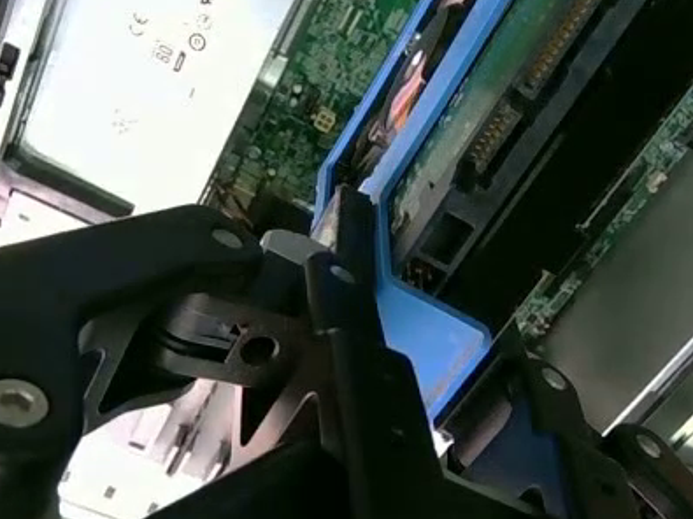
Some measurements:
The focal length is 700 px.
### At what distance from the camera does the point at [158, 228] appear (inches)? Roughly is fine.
Around 4 in.

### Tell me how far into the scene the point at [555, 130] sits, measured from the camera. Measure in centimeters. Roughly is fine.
I'd say 13 cm.

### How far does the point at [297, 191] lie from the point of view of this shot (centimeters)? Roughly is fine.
The camera is 45 cm from the point at [297, 191].

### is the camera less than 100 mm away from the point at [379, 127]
no

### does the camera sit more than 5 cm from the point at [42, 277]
yes

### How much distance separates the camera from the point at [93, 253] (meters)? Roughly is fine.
0.09 m or so.

